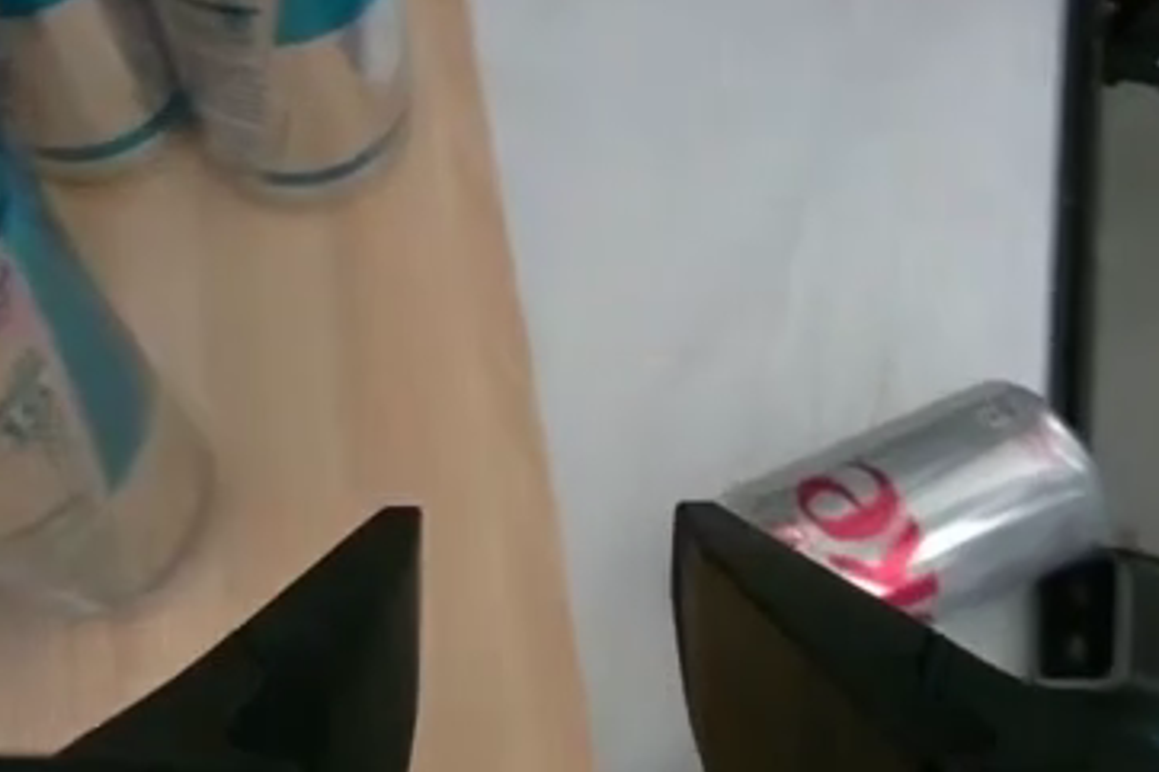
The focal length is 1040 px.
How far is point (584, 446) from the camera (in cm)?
39.0
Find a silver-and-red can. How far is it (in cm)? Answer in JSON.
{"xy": [914, 501], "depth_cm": 32.0}
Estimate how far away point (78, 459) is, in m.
0.149
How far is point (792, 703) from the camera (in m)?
0.074
